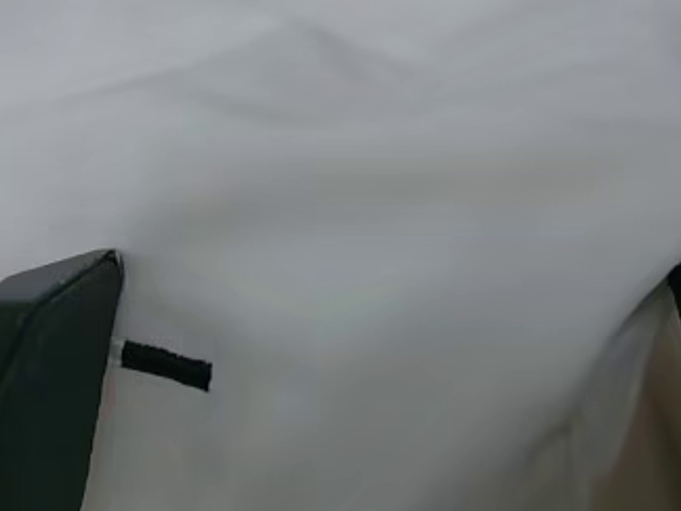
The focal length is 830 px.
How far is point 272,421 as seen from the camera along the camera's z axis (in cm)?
9.5

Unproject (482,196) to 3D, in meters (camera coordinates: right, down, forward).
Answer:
(0.016, -0.007, 0.096)

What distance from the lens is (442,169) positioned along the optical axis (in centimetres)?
9.7

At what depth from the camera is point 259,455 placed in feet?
0.310

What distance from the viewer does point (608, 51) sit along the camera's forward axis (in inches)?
3.95

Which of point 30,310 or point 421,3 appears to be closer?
point 30,310

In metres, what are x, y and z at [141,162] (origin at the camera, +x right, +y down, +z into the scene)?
(-0.024, -0.011, 0.101)

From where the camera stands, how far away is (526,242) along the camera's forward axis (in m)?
0.094

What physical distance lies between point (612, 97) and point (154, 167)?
0.181ft

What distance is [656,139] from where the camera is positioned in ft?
0.312

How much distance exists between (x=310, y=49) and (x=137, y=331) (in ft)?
0.138

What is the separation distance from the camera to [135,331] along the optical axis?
99mm

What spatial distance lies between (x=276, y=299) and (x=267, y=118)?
0.023 meters

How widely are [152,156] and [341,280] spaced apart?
28mm

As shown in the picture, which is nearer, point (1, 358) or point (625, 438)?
point (1, 358)

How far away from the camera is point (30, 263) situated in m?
0.101

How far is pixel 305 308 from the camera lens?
0.314ft

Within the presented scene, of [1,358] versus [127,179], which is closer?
[1,358]

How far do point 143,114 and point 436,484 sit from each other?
0.186 ft

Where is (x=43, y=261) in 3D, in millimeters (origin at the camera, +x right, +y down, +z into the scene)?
(-37, 1, 101)

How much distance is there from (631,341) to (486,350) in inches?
0.65
